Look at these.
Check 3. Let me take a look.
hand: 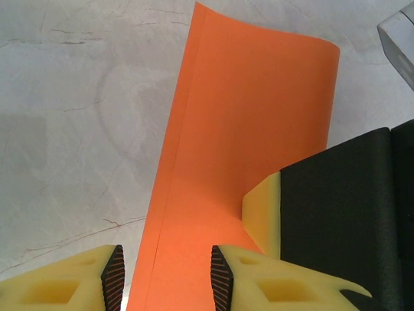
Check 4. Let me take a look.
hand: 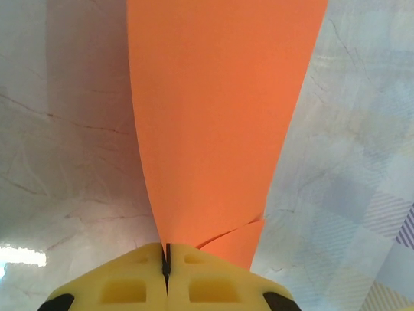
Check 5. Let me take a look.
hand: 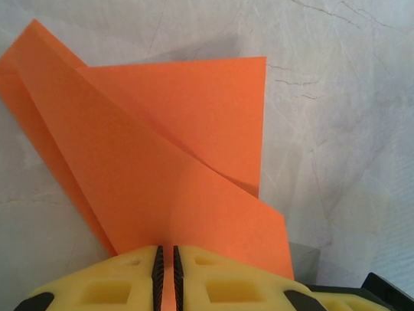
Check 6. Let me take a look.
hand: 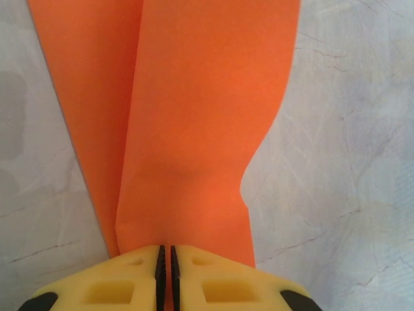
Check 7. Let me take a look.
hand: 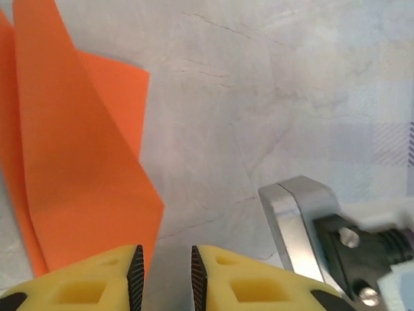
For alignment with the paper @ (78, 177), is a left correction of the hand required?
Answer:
yes
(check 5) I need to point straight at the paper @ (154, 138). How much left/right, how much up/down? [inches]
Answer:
0.1 in left, 1.5 in up
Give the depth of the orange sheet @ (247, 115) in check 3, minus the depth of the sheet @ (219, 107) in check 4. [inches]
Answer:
1.4 in
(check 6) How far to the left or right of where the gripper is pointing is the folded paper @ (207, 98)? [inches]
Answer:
0.5 in right
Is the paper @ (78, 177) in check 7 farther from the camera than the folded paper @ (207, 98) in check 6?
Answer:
yes
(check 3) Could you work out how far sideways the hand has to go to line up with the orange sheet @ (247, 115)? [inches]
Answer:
1.7 in right
